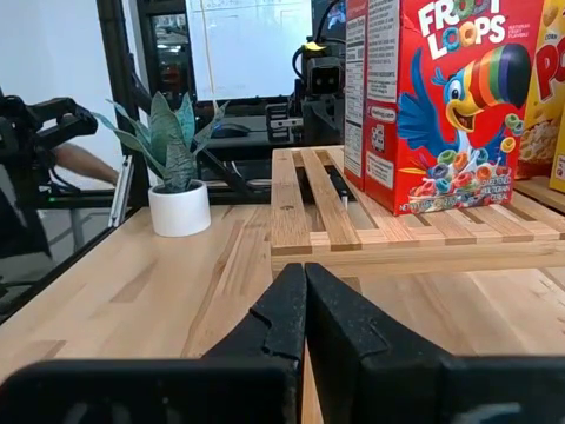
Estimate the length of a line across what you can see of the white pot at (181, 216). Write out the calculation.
Actual span: about 9.5 cm
Edge pixels: (151, 213), (208, 205)
Span in the image = sqrt((208 - 151)^2 + (213 - 205)^2) = 58 px
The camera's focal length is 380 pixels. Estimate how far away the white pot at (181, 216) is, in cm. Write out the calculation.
Depth = focal length * actual span / span in the image = 380 * 9.5 / 58 = 62.2 cm
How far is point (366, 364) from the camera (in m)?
0.057
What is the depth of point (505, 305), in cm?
40.8
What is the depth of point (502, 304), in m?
0.410
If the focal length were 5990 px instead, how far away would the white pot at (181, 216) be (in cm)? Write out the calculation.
Depth = focal length * actual span / span in the image = 5990 * 9.5 / 58 = 981.1 cm
